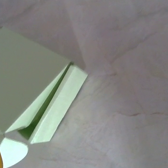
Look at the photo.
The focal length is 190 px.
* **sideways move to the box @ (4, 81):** 94 mm left.
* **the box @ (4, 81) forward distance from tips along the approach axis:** 130 mm.
